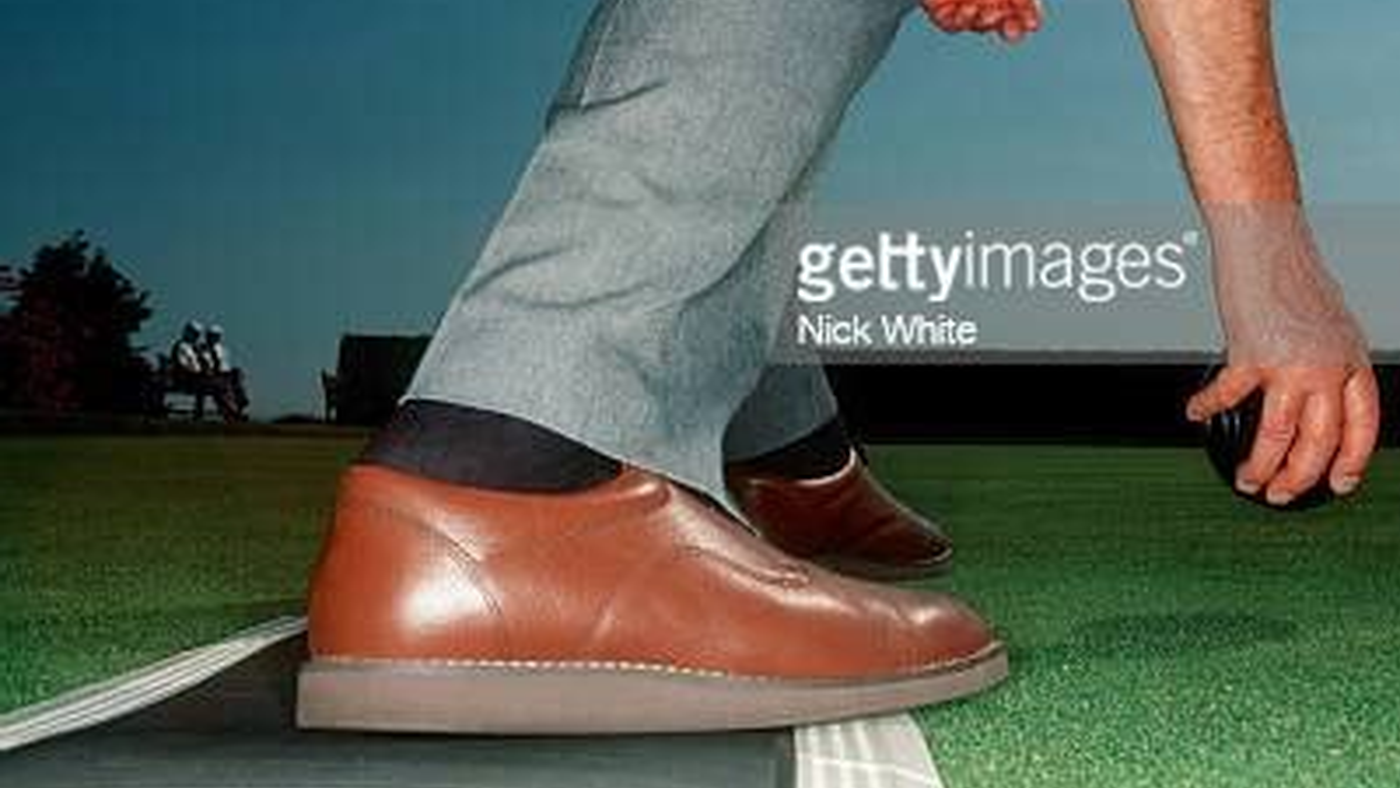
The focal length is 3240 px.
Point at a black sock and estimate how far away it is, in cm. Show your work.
Location: (484, 450)
Endpoints: (379, 432), (617, 471)
Size in pixels = sqrt((617 - 379)**2 + (471 - 432)**2) = 241 px
True size ~ 10.8 cm
Depth = focal length * true size / size in pixels = 3240 * 10.8 / 241 = 145.2 cm
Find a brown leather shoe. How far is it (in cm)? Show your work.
Location: (600, 618)
Endpoints: (313, 597), (999, 646)
Size in pixels = sqrt((999 - 313)**2 + (646 - 597)**2) = 688 px
True size ~ 30.7 cm
Depth = focal length * true size / size in pixels = 3240 * 30.7 / 688 = 144.6 cm
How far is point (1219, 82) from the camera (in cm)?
164.0
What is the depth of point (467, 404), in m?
1.45
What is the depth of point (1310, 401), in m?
1.63
